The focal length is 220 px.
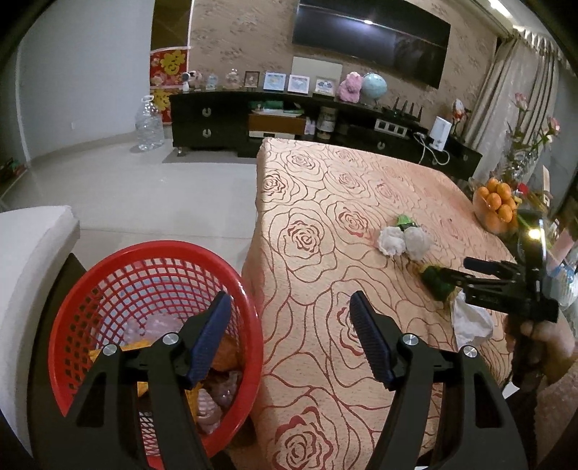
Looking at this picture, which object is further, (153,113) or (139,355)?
(153,113)

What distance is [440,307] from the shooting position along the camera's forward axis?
259mm

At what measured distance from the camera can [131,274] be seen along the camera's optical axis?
0.654 ft

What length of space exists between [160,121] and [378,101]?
67.30 inches

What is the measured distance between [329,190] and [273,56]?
1.48 meters

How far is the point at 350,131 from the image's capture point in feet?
4.01

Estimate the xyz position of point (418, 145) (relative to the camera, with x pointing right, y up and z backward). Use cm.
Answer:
(89.1, 65.9, -125.2)

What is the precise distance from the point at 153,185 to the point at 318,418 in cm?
128.7

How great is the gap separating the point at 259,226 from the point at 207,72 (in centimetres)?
164.4

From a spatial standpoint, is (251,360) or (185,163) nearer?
(251,360)

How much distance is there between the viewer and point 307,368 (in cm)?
19.1

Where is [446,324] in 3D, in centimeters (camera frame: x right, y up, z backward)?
(22.0, -11.7, -23.8)

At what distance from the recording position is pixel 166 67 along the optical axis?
1.13 meters

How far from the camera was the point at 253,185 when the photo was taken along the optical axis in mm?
1146

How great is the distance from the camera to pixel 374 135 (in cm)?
122.4

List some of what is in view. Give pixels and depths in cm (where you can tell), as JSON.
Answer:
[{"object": "rose-patterned table", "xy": [325, 223], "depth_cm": 35.1}, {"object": "large water bottle", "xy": [149, 123]}, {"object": "sponge", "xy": [435, 280], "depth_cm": 26.9}, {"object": "dark TV cabinet", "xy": [225, 122], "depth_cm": 118.8}, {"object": "white cushioned seat", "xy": [32, 253]}, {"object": "red mesh basket", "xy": [86, 289]}]

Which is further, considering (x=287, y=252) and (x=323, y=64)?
(x=323, y=64)

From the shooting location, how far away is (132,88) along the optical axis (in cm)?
119.2
